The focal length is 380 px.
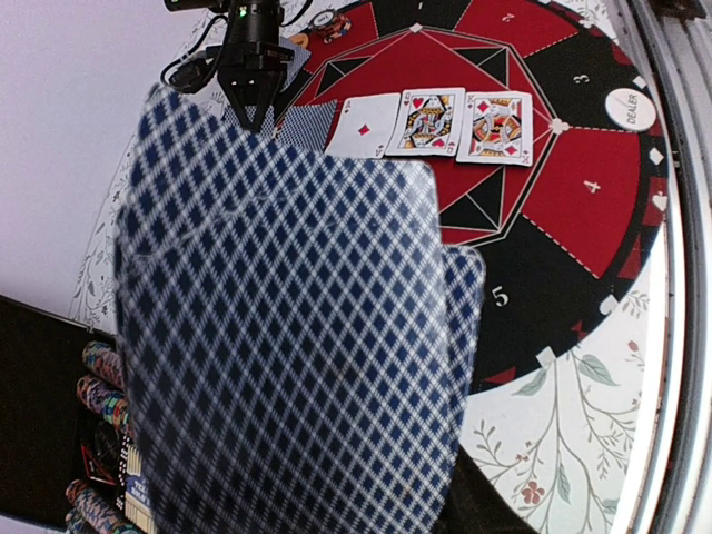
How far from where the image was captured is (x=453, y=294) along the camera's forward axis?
72 mm

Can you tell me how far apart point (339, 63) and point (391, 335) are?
410mm

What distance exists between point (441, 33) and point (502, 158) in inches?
7.25

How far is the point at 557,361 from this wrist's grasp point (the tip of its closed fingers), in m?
0.19

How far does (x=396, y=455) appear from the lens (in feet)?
0.21

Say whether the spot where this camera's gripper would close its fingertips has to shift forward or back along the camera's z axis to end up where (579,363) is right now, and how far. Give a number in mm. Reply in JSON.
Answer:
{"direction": "forward", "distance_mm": 126}

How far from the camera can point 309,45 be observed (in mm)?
432

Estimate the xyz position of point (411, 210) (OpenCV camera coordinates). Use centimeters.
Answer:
(1.1, -1.0, 6.9)

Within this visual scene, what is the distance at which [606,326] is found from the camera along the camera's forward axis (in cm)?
21.9

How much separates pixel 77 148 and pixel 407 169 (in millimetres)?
620

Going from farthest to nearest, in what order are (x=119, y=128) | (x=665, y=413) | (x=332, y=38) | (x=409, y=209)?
(x=119, y=128)
(x=332, y=38)
(x=665, y=413)
(x=409, y=209)

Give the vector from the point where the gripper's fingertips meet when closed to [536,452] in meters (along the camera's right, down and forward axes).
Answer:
(0.123, 0.076, 0.119)

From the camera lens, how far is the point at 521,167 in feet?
0.91

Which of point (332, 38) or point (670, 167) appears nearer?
point (670, 167)

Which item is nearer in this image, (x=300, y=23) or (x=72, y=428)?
(x=72, y=428)

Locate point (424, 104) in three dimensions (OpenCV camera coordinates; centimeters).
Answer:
(6.7, -14.8, 33.0)

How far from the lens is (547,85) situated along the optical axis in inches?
11.32

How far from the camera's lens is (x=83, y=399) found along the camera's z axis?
0.34 m

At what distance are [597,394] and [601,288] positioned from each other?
0.240 feet

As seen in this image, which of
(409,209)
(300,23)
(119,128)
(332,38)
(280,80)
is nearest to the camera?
(409,209)

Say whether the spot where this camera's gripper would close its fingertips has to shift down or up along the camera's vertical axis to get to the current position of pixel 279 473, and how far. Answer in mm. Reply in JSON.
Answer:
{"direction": "up", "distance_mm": 18}

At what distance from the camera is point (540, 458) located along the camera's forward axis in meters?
0.21

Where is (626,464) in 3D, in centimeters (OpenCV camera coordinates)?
(18.4, 13.6, 18.4)

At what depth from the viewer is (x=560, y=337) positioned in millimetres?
229

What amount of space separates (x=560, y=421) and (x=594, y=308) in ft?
0.26

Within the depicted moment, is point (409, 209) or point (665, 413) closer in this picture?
point (409, 209)
